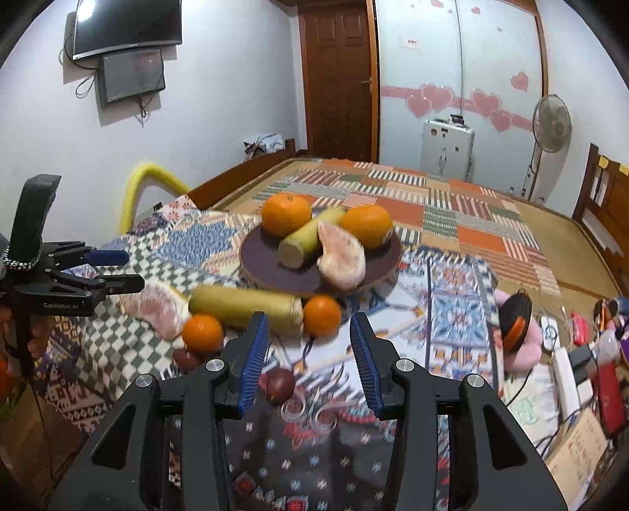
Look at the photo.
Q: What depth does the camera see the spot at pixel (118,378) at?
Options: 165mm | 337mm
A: 165mm
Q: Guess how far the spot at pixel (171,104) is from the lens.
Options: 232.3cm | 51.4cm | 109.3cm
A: 109.3cm
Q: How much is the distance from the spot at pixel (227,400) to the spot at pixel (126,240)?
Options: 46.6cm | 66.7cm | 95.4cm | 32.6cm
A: 66.7cm
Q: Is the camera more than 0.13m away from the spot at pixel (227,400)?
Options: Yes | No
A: No
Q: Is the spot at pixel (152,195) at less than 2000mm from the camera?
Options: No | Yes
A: Yes
